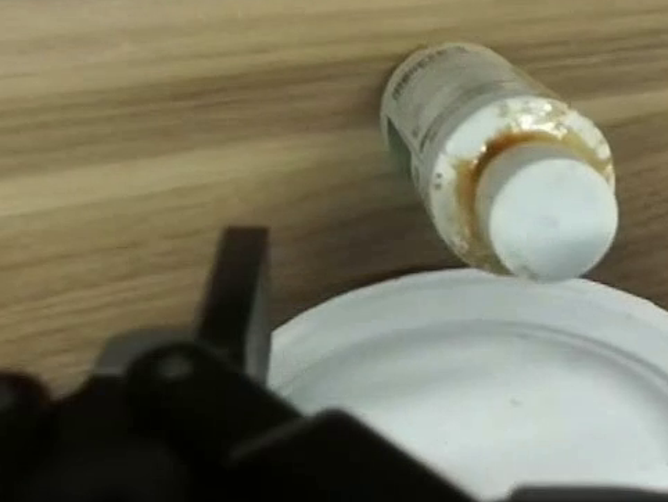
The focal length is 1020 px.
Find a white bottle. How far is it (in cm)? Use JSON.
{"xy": [506, 157], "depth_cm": 20.8}
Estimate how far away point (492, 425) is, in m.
0.320
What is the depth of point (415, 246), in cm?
30.4
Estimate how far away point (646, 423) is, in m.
0.323
